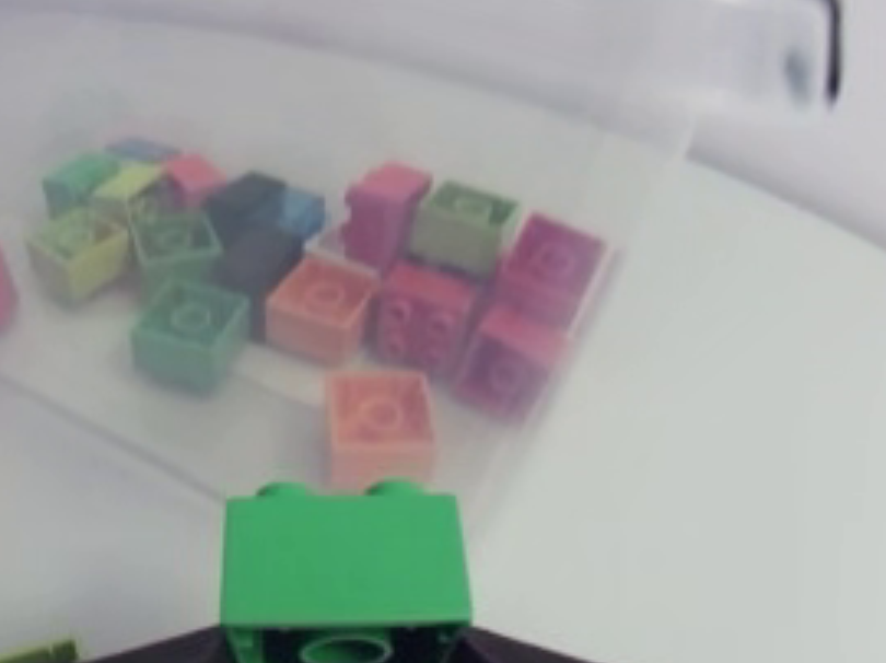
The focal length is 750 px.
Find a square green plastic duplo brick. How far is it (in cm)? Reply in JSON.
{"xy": [461, 218], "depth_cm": 10.8}
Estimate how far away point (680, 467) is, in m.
0.256
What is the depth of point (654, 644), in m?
0.206
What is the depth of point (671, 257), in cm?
35.7
